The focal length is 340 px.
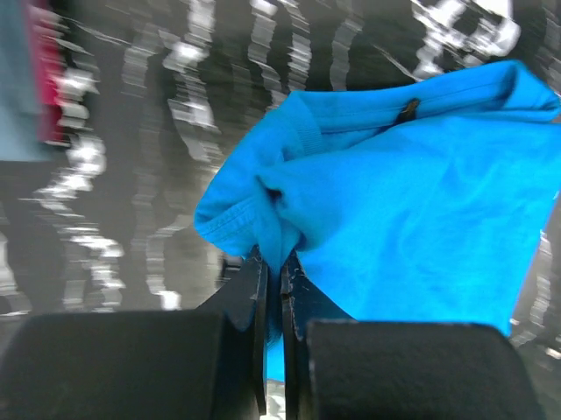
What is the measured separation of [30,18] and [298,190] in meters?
0.219

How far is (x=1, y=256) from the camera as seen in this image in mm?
275

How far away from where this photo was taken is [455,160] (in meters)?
0.185

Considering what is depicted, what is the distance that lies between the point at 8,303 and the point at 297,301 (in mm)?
312

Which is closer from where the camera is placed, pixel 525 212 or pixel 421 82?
pixel 421 82

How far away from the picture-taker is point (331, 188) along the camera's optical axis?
0.471 ft

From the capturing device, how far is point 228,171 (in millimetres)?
134

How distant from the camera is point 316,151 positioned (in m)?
0.151

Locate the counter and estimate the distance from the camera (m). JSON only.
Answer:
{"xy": [174, 131], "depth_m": 0.238}

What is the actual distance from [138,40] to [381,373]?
0.820ft

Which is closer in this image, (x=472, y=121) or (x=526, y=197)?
(x=472, y=121)

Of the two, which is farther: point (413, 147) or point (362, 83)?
point (362, 83)

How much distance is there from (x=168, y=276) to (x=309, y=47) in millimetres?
198

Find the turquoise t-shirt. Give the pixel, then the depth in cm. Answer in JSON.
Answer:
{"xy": [422, 202], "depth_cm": 18.0}

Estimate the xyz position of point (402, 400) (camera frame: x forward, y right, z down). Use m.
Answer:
(0.030, 0.011, 0.017)

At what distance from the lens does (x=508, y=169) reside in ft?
0.659

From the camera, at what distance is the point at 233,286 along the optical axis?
3.84 inches

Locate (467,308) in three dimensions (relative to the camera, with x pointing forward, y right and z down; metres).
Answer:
(0.224, 0.123, 0.063)

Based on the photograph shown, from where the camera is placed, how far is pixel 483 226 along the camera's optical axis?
0.210 meters
